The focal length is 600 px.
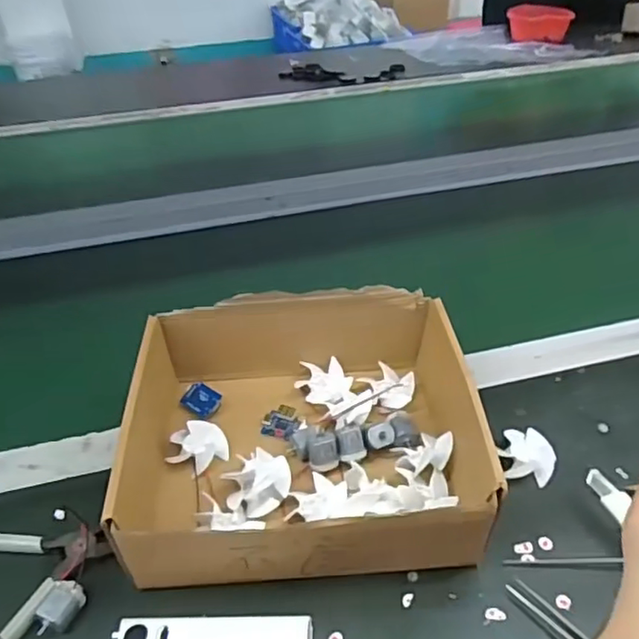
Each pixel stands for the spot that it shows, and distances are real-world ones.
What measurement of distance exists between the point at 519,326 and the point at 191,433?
0.75 meters

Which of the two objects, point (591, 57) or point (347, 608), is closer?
point (347, 608)

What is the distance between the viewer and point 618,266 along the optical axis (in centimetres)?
91.3

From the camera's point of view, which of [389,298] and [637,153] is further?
[637,153]

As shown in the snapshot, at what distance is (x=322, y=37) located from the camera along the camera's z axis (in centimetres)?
252.2

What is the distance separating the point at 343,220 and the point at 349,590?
28.77 inches

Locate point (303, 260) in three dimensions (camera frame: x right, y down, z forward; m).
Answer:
(-0.027, -0.098, 0.993)

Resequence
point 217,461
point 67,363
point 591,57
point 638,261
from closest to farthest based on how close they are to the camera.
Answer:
point 217,461, point 67,363, point 638,261, point 591,57

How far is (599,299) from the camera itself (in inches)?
37.18

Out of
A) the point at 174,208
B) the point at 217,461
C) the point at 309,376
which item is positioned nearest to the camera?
the point at 217,461

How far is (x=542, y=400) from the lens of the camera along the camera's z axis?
45.2cm

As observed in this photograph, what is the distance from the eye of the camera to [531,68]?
107.6 cm

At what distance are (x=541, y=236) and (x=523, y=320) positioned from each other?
14.8 centimetres

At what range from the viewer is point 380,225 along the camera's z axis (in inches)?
40.11

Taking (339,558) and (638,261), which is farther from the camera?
(638,261)

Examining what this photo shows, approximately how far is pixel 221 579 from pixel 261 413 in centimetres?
12.6

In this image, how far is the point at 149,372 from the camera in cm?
38.8

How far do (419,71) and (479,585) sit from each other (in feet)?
3.15

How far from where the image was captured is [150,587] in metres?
0.34

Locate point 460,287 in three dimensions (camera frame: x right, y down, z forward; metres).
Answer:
(0.247, -0.057, 1.046)

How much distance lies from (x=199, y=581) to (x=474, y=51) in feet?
3.47

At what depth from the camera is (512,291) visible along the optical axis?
1016mm

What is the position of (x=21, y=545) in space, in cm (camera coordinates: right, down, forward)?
(-18.3, 13.9, 36.6)
